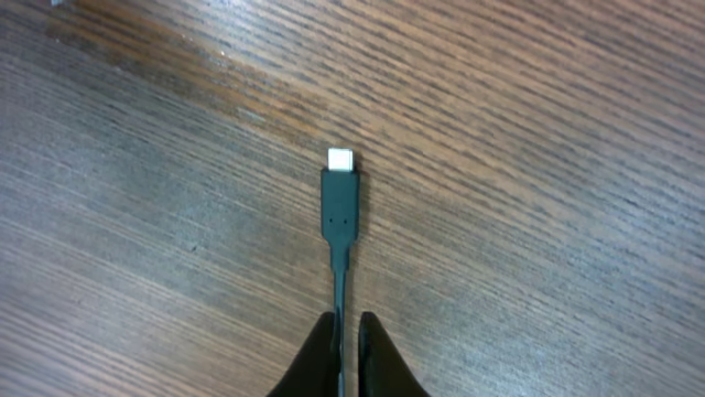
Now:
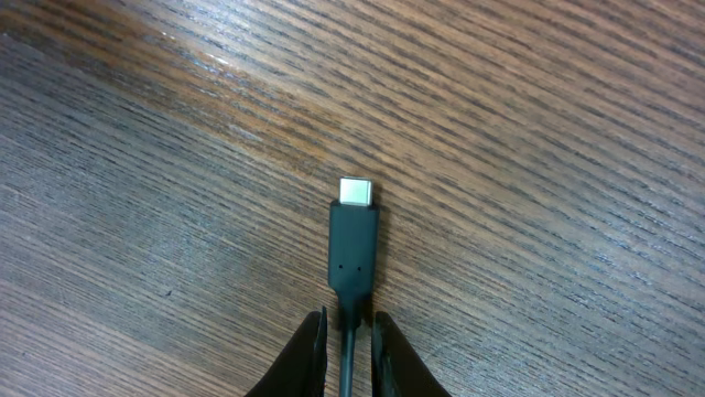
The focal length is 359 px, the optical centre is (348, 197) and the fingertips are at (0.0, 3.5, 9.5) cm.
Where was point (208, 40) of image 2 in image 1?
[219, 40]
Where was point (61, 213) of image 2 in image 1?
[105, 185]
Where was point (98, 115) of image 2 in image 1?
[133, 103]
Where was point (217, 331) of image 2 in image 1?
[234, 279]
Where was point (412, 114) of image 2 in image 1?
[384, 96]
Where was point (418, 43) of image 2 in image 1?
[385, 39]
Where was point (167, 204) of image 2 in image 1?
[191, 175]
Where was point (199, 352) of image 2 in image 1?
[220, 296]
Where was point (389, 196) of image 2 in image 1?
[368, 163]
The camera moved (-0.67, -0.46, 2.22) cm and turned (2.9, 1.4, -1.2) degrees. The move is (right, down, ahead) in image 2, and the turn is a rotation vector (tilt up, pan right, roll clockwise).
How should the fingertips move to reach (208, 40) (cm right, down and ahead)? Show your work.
Match in image 1: (219, 40)
Lens distortion: small
Corrected for the turn = (219, 40) rotated by (-2.9, -1.4, 1.2) degrees = (215, 57)
Parallax in y = 57 − 40 = 17 px
Pixels from centre = 57 − 197 = -140 px
Depth = (focal length × move down − pixels from centre × move ahead) ÷ parallax = (359 × (-0.46) − (-140) × 2.22) ÷ 17 = (-165.14 − (-310.8)) ÷ 17 = 145.66 ÷ 17 = 8.6 cm
Right of the camera = (x − centre x) × depth ÷ focal length = (208 − 348) × 8.6 ÷ 359 = -3.4 cm
Down from the camera = (y − centre y) × depth ÷ focal length = (40 − 197) × 8.6 ÷ 359 = -3.8 cm
From the fingertips = (right, down, depth) − fingertips = (-3.4, -3.8, 8.6) − (0.0, 3.5, 9.5) = (-3.4, -7.3, -0.9) cm
Between the fingers? no
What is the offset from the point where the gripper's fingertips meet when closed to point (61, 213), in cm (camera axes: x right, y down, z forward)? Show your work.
Match in image 1: (105, 185)
Lens distortion: small
Corrected for the turn = (105, 185) rotated by (-2.9, -1.4, 1.2) degrees = (92, 198)
Parallax in x = 92 − 61 = 31 px
Pixels from centre = 92 − 348 = -256 px
Depth = (focal length × move right − pixels from centre × move ahead) ÷ parallax = (359 × (-0.67) − (-256) × 2.22) ÷ 31 = (-240.53 − (-568.32)) ÷ 31 = 327.79 ÷ 31 = 10.6 cm
Right of the camera = (x − centre x) × depth ÷ focal length = (61 − 348) × 10.6 ÷ 359 = -8.5 cm
Down from the camera = (y − centre y) × depth ÷ focal length = (213 − 197) × 10.6 ÷ 359 = 0.5 cm
From the fingertips = (right, down, depth) − fingertips = (-8.5, 0.5, 10.6) − (0.0, 3.5, 9.5) = (-8.5, -3.0, 1.1) cm
Between the fingers? no
